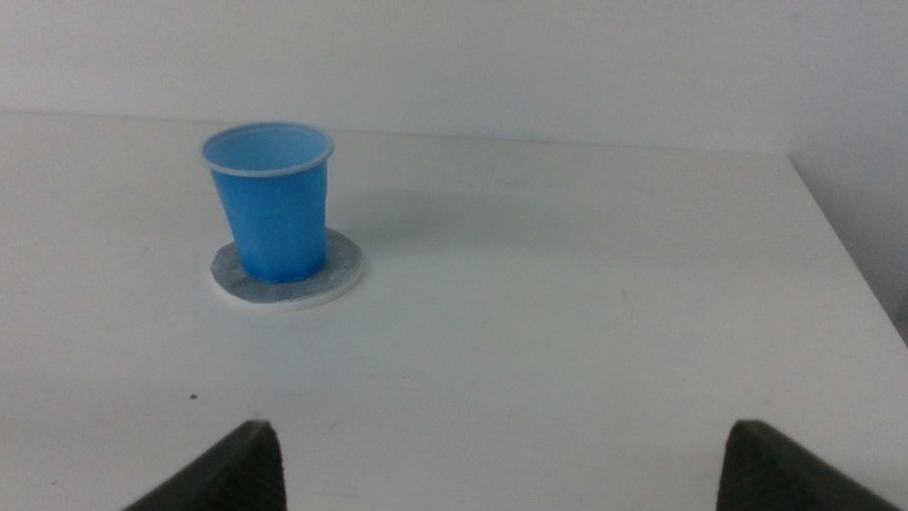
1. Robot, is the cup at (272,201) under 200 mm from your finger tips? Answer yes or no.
no
